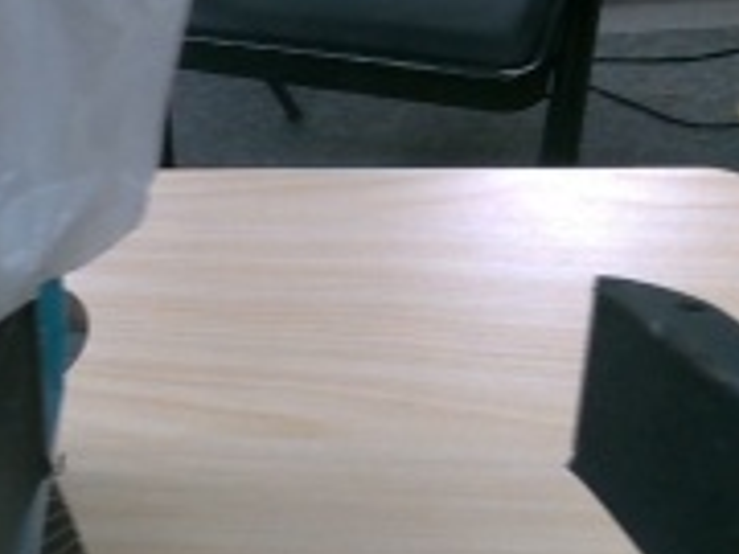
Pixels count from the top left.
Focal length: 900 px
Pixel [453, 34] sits 82 cm from the camera.
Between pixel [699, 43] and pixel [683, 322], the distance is 158 cm.
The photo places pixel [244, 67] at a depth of 88 cm.
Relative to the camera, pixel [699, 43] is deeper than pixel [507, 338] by 126 cm.
